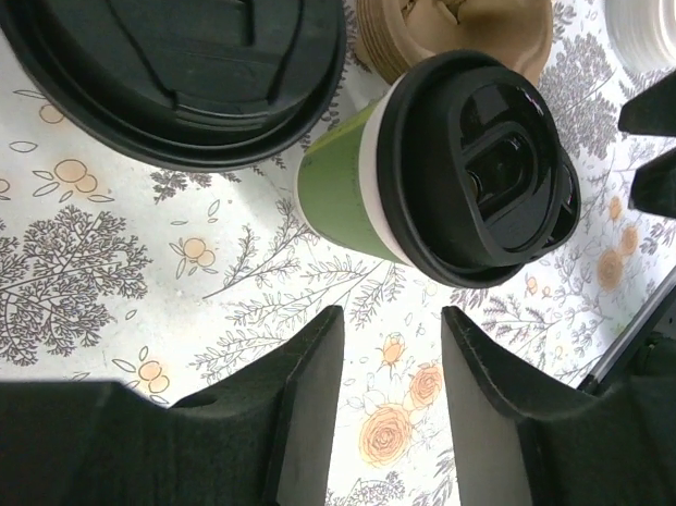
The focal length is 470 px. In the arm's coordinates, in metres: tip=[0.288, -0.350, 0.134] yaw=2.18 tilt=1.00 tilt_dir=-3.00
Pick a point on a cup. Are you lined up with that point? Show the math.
Cup: at (434, 189)
Going straight down, the gripper lands at: (265, 280)
Gap right in the image ≈ 0.012 m
Gap up in the image ≈ 0.038 m
Image right, in the arm's axes = (cos(yaw), sin(yaw)) = (cos(2.18), sin(2.18)) = (-0.572, 0.820)
Image up, in the arm's axes = (-sin(yaw), cos(yaw)) = (-0.820, -0.572)
Move = gap right × image right + gap up × image up = 0.012 × (-0.572, 0.820) + 0.038 × (-0.820, -0.572) = (-0.038, -0.012) m
Target = tip + move = (0.288, -0.350) + (-0.038, -0.012) = (0.250, -0.362) m
Length of the move = √((-0.038)² + (-0.012)²) = 0.040 m
Lined up (within 0.02 m)? 0.040 ≥ 0.02, so no
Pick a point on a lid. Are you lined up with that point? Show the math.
Lid: at (188, 70)
Going straight down, the gripper lands at: (265, 280)
Gap right in the image ≈ -0.061 m
Gap up in the image ≈ 0.062 m
Image right, in the arm's axes = (cos(yaw), sin(yaw)) = (cos(2.18), sin(2.18)) = (-0.572, 0.820)
Image up, in the arm's axes = (-sin(yaw), cos(yaw)) = (-0.820, -0.572)
Move = gap right × image right + gap up × image up = -0.061 × (-0.572, 0.820) + 0.062 × (-0.820, -0.572) = (-0.016, -0.085) m
Target = tip + move = (0.288, -0.350) + (-0.016, -0.085) = (0.272, -0.435) m
Length of the move = √((-0.016)² + (-0.085)²) = 0.086 m
Lined up (within 0.02 m)? 0.086 ≥ 0.02, so no
